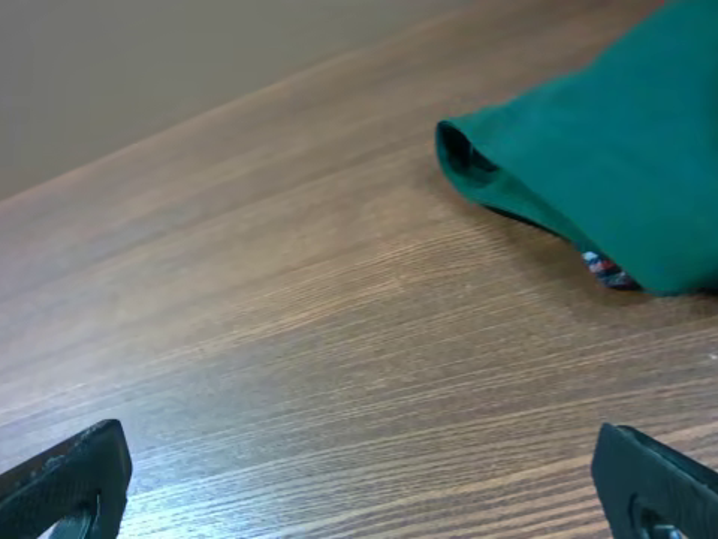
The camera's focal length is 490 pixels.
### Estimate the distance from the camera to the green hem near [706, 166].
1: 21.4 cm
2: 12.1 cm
1

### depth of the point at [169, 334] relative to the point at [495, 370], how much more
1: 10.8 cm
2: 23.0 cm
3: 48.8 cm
1

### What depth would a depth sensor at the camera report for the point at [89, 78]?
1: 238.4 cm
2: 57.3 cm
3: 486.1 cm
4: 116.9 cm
2

